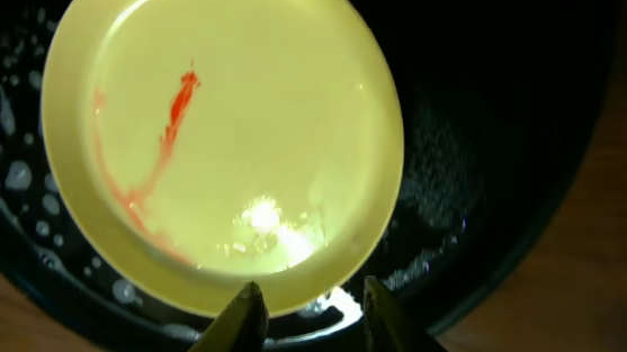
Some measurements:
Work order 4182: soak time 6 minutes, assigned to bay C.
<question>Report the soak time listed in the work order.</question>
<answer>The soak time listed is 6 minutes.</answer>
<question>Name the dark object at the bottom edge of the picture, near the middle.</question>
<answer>It is the pair of dark fingers of the gripper.</answer>
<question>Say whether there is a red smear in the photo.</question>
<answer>Yes, there is.</answer>
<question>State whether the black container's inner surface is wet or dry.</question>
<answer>Wet, with suds</answer>
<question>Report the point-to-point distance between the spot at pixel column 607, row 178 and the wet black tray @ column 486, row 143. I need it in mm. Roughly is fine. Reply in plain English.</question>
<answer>distance from the spot at pixel column 607, row 178 to the wet black tray @ column 486, row 143 is roughly 54 millimetres</answer>
